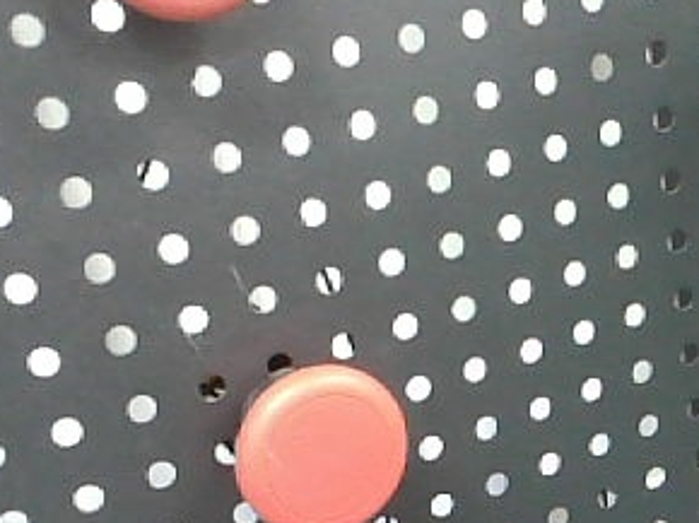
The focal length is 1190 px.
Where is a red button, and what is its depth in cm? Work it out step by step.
Pixel: (324, 451)
Endpoints: (244, 413), (398, 487)
Span in pixels = √((398 - 244)² + (487 - 413)²) = 171 px
Real span ≈ 3.9 cm
Depth = focal length × real span / span in pixels = 1190 × 3.9 / 171 = 27.1 cm
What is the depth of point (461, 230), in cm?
27.7
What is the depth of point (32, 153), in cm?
23.1
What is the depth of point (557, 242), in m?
0.289
